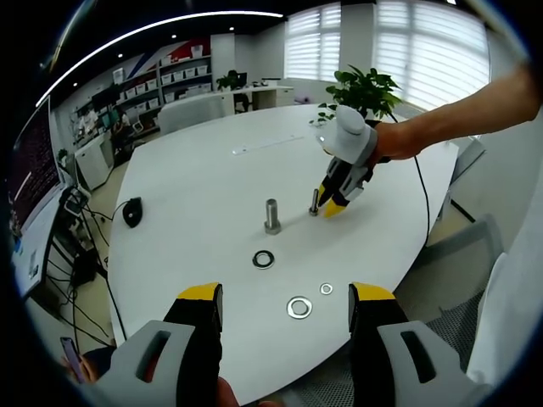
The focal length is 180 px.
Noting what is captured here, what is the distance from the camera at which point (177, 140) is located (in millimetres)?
763

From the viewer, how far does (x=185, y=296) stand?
8.2 cm

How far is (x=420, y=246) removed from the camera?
0.973 ft

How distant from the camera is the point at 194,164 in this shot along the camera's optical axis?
21.47 inches

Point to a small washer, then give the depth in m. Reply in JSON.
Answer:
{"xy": [326, 289], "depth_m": 0.251}

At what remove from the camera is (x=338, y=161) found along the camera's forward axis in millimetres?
311

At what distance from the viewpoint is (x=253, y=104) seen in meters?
3.622

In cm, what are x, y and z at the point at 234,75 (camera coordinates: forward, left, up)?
(287.3, 96.6, 273.8)

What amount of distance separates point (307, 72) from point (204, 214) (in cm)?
417.3

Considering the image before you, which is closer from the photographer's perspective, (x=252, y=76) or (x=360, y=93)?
(x=360, y=93)

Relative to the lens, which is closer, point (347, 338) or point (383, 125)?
point (347, 338)

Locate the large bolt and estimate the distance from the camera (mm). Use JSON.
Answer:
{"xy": [272, 214], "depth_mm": 307}

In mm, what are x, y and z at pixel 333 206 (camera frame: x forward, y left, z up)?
(314, -95, 2)

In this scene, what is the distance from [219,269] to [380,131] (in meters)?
0.339

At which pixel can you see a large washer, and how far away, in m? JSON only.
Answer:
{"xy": [263, 258], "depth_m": 0.295}

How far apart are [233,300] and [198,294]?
17.7 centimetres

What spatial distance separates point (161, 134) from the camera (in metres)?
0.876

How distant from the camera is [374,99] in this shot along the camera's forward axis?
28.59 inches

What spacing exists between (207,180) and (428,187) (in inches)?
28.00

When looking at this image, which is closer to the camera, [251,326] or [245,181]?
[251,326]
